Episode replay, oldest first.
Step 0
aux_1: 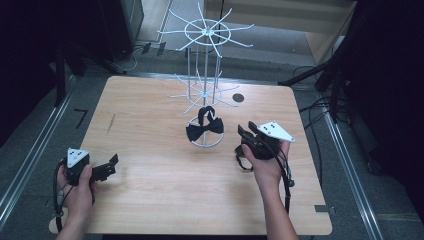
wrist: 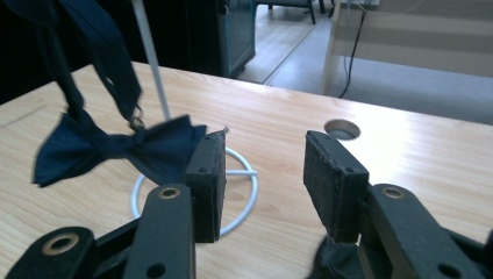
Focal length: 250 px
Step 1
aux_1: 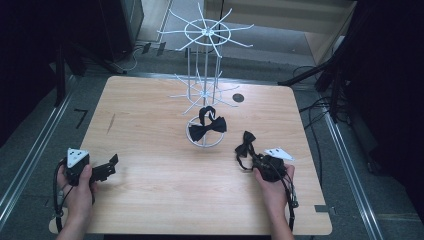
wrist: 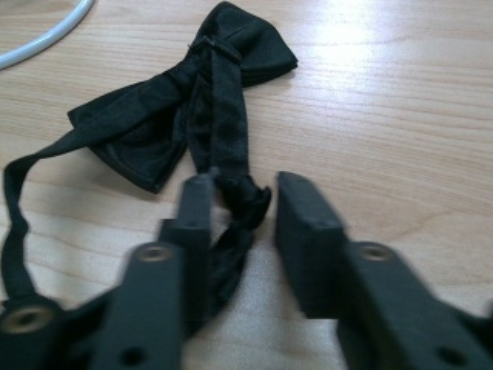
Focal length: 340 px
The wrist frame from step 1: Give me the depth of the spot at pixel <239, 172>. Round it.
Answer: about 0.10 m
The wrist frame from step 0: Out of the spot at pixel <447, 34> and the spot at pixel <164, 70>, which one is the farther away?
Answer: the spot at pixel <447, 34>
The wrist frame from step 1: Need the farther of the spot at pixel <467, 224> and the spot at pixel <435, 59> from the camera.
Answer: the spot at pixel <435, 59>
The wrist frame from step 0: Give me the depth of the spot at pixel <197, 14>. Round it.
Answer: about 1.32 m
